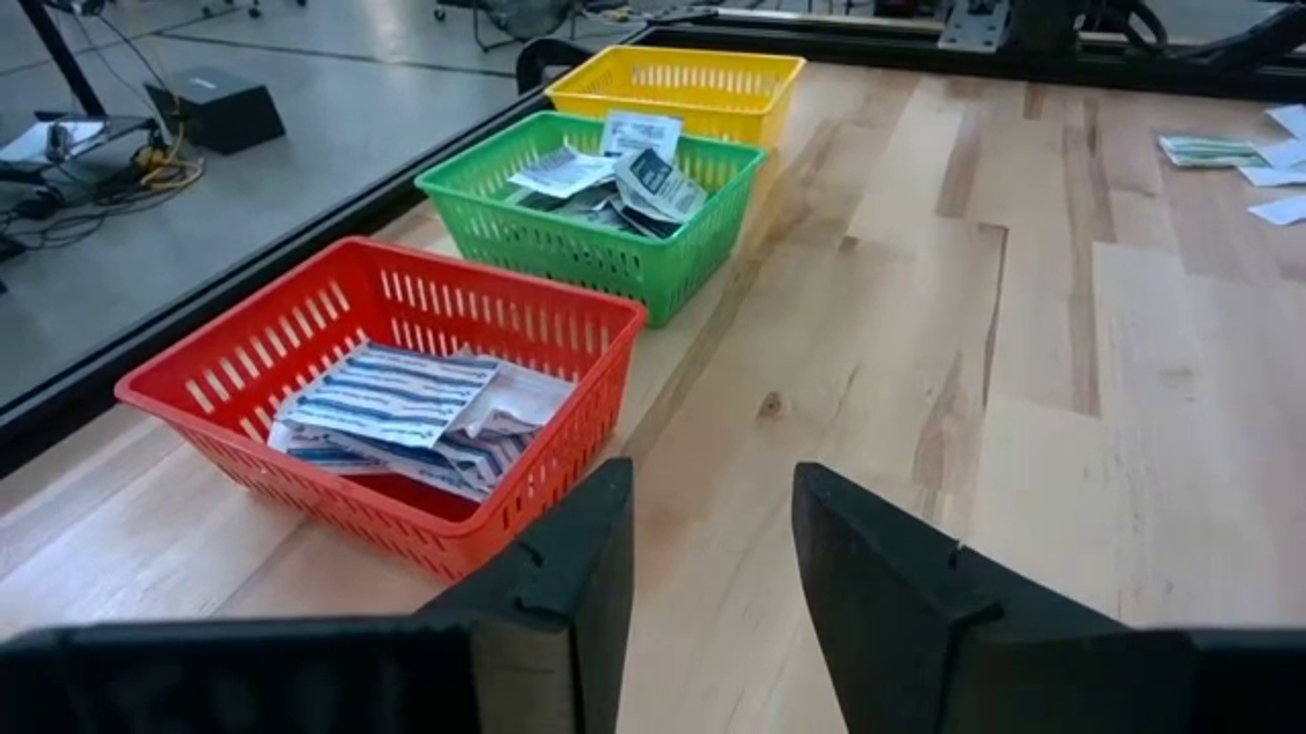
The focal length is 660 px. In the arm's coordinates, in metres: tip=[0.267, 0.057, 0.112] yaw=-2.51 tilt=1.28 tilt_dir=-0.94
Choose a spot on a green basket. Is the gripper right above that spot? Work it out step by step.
Green basket: pixel (527, 241)
Going straight down, the gripper lands: below the image
Error right in the image ≈ -0.075 m
Error up in the image ≈ 0.225 m
Image right, in the arm's axes = (cos(yaw), sin(yaw)) = (cos(-2.51), sin(-2.51)) = (-0.807, -0.590)
Image up, in the arm's axes = (-sin(yaw), cos(yaw)) = (0.590, -0.807)
Move = error right × image right + error up × image up = -0.075 × (-0.807, -0.590) + 0.225 × (0.590, -0.807) = (0.193, -0.137) m
New position = tip + move = (0.267, 0.057) + (0.193, -0.137) = (0.460, -0.080) m
Distance to move = √(0.193² + (-0.137)²) = 0.237 m
Lined up (within 0.02 m)? 0.237 ≥ 0.02, so no
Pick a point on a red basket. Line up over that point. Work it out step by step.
Red basket: pixel (396, 296)
Going straight down, the gripper lands: below the image
Error right in the image ≈ -0.127 m
Error up in the image ≈ 0.182 m
Image right, in the arm's axes = (cos(yaw), sin(yaw)) = (cos(-2.51), sin(-2.51)) = (-0.807, -0.590)
Image up, in the arm's axes = (-sin(yaw), cos(yaw)) = (0.590, -0.807)
Move = error right × image right + error up × image up = -0.127 × (-0.807, -0.590) + 0.182 × (0.590, -0.807) = (0.210, -0.072) m
New position = tip + move = (0.267, 0.057) + (0.210, -0.072) = (0.477, -0.015) m
Distance to move = √(0.210² + (-0.072)²) = 0.222 m
Lined up to begin with (within 0.02 m)? 0.222 ≥ 0.02, so no
